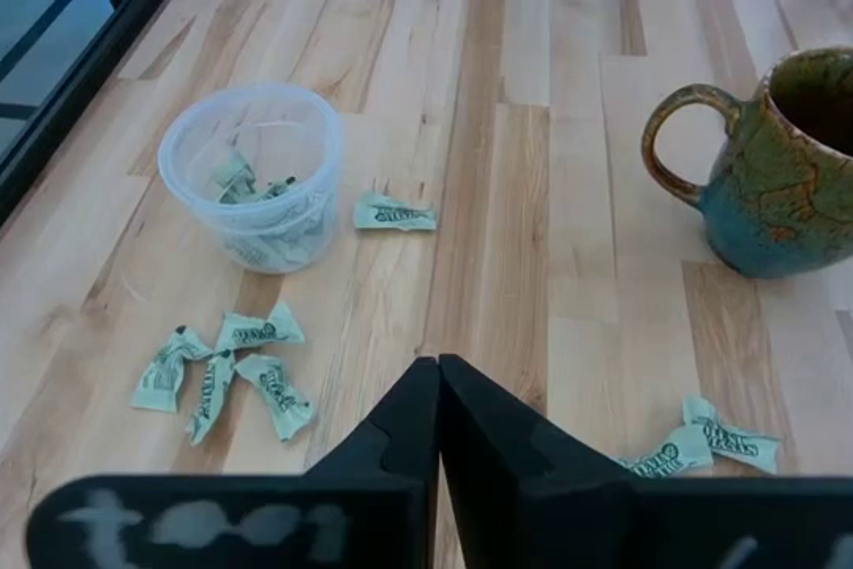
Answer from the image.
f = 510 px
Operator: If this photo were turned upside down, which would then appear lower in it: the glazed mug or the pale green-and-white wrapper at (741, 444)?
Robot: the glazed mug
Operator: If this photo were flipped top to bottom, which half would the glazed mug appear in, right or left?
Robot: right
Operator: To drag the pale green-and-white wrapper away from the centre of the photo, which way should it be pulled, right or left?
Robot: right
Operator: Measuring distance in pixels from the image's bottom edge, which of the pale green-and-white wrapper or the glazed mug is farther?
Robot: the glazed mug
